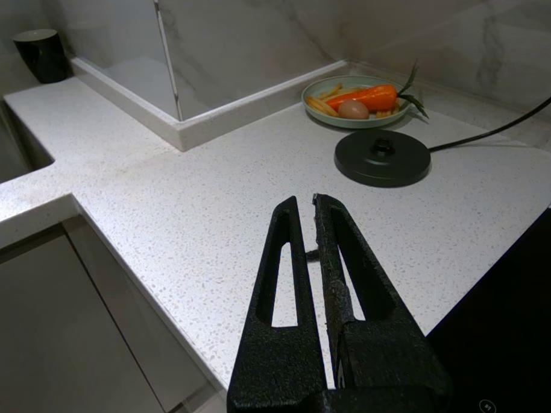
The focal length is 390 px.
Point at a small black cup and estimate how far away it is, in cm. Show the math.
Location: (37, 43)
Edge pixels: (25, 62), (63, 48)
Apparent size = sqrt((63 - 25)**2 + (62 - 48)**2) = 40 px
Physical size ~ 8.0 cm
Depth = focal length * physical size / apparent size = 390 * 8.0 / 40 = 78.0 cm
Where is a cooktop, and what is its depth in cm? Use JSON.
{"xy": [548, 339], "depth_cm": 33.7}
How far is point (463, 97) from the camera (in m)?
0.640
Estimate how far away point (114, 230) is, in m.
0.475
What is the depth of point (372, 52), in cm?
73.8
